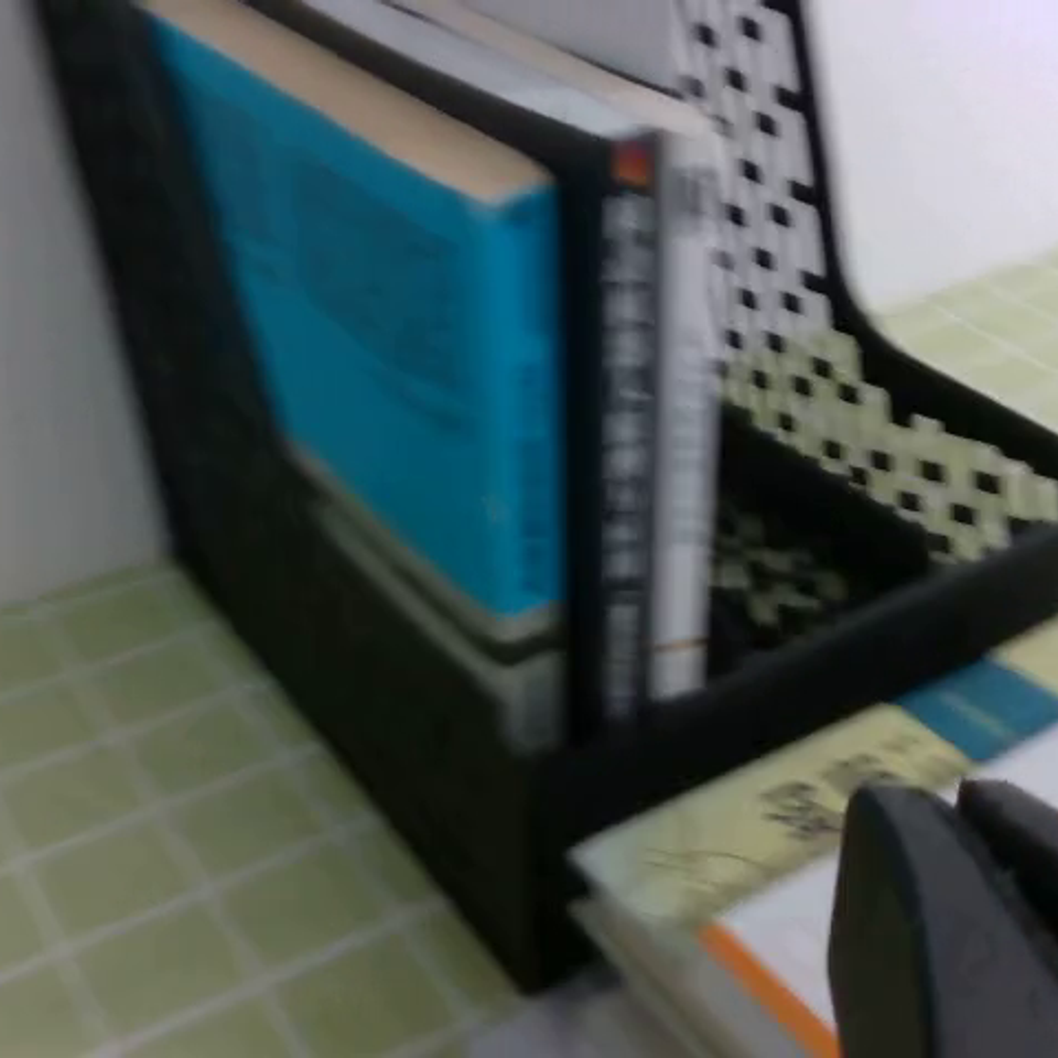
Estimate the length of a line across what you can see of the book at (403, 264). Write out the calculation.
Actual span ≈ 17.0 cm
Opposite edges: (335, 56), (525, 638)
Apparent span = sqrt((525 - 335)^2 + (638 - 56)^2) = 612 px
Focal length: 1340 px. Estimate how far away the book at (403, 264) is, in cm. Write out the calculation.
Distance from the camera = focal length * actual span / apparent span = 1340 * 17.0 / 612 = 37.2 cm
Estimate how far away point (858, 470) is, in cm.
57.7
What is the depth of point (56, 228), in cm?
51.2
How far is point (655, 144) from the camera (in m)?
0.30
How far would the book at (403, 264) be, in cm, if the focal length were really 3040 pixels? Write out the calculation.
Distance from the camera = focal length * actual span / apparent span = 3040 * 17.0 / 612 = 84.4 cm
